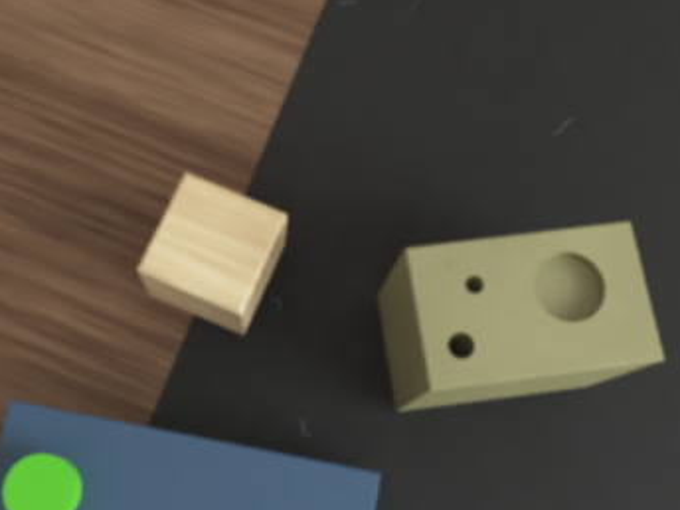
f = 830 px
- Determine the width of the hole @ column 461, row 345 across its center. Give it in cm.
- 0.7 cm
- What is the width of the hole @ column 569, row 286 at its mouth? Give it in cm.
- 1.9 cm
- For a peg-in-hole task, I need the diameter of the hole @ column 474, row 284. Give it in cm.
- 0.5 cm
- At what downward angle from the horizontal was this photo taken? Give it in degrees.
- 73°
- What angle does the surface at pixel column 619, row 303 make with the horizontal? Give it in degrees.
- 0°
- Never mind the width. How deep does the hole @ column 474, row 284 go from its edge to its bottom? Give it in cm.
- 0.8 cm
